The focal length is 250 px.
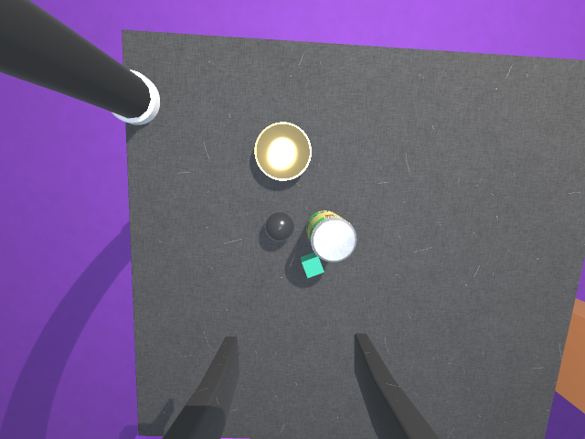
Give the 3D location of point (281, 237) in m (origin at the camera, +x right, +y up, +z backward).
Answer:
(-0.019, -0.032, -0.456)

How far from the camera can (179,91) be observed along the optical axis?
0.465 m

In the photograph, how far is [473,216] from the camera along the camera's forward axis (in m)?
0.508

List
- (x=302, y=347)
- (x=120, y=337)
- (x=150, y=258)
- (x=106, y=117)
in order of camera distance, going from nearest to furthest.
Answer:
(x=150, y=258), (x=302, y=347), (x=106, y=117), (x=120, y=337)

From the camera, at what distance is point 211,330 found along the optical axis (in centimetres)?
53.4

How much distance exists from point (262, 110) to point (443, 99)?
13.56 inches

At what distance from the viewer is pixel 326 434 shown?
575 millimetres

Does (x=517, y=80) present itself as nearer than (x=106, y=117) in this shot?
Yes

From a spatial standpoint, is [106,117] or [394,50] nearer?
[394,50]

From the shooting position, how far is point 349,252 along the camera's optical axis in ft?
1.315

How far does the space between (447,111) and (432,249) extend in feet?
0.891

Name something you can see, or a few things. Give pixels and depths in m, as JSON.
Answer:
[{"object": "bowl", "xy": [282, 151], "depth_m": 0.480}, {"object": "ball", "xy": [280, 226], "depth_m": 0.447}, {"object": "cube", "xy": [312, 264], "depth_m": 0.481}, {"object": "can", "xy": [331, 236], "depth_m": 0.397}]

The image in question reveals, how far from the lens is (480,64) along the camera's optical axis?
46.8 cm

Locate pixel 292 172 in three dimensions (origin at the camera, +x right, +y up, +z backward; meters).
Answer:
(0.001, 0.089, -0.475)

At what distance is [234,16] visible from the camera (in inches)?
42.20

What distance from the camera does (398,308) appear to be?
534mm

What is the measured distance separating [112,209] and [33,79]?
3.564 feet

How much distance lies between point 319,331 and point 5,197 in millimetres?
1567
